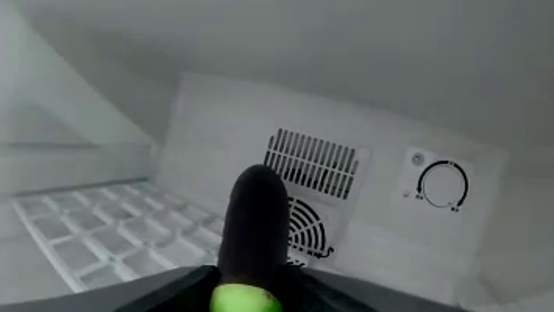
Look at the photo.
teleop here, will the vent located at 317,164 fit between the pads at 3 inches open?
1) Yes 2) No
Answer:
1
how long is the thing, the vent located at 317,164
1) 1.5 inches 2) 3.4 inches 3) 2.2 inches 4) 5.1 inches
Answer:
2
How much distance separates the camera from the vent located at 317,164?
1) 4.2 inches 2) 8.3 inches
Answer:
2
